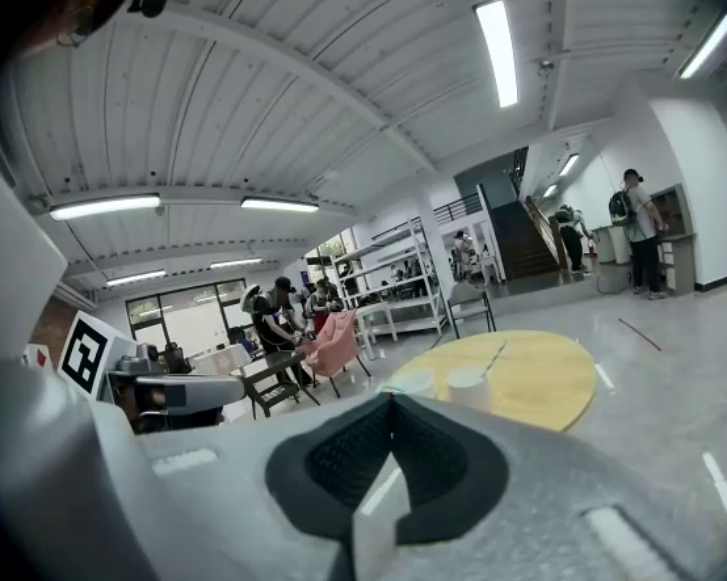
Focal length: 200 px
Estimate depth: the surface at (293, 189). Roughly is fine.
about 306 cm
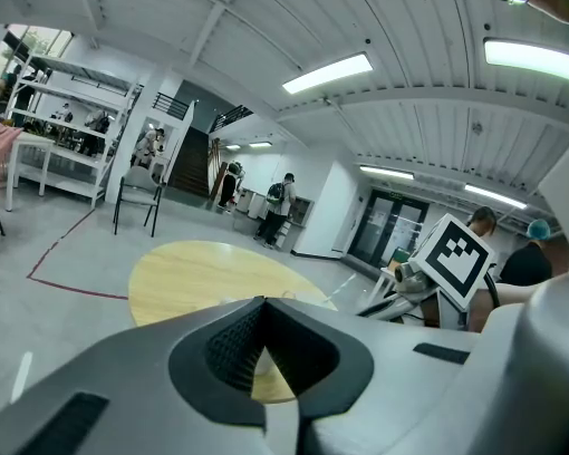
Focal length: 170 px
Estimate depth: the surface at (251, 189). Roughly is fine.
about 532 cm
